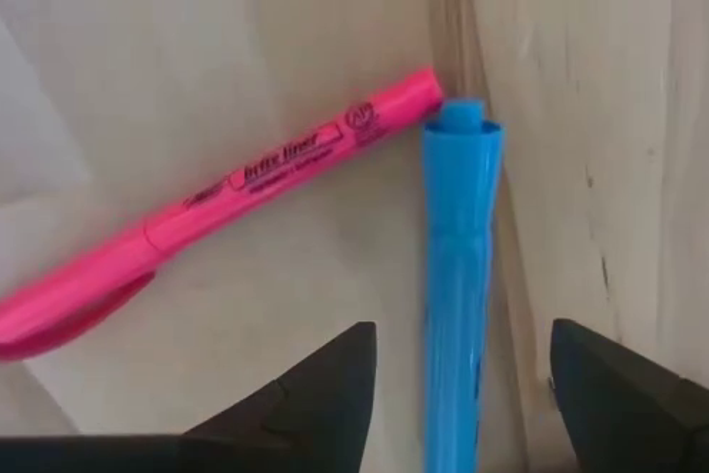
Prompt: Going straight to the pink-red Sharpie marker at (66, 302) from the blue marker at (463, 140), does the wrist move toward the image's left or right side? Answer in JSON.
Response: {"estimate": "left"}

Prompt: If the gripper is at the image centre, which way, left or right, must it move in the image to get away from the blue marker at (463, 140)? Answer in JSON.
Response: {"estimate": "left"}

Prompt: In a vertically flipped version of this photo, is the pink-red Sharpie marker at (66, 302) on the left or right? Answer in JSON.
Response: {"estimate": "left"}

